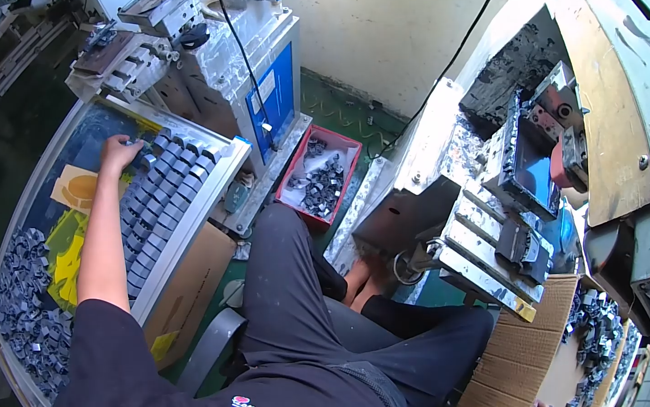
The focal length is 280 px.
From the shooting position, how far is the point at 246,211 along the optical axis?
1089 mm

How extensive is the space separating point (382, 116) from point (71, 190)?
1336mm

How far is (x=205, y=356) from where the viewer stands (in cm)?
44.6

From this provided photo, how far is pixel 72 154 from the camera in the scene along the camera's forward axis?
51.3 cm

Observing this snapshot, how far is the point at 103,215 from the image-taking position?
33.8 centimetres

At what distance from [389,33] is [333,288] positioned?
96.3cm

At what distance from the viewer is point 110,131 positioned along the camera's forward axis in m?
0.541

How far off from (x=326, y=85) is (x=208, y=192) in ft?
3.614

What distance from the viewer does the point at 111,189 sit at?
37.1cm

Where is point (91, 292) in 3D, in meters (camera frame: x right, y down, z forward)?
(-0.308, 0.126, 0.266)

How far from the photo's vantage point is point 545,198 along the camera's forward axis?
0.328 m

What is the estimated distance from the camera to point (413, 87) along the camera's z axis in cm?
114.5

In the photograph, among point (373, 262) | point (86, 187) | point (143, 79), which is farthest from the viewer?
point (373, 262)

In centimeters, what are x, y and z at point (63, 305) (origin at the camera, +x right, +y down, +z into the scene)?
(-60.2, 25.3, 40.7)

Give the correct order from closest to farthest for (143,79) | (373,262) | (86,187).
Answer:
(143,79) → (86,187) → (373,262)

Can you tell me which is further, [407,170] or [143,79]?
[407,170]

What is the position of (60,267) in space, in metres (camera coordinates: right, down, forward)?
(-0.623, 0.165, 0.432)

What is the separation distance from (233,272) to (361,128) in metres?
0.894

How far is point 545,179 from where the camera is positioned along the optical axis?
0.354m

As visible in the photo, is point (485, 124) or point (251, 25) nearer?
point (485, 124)

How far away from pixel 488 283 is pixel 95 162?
836mm

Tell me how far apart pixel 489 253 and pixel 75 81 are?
71.9 centimetres
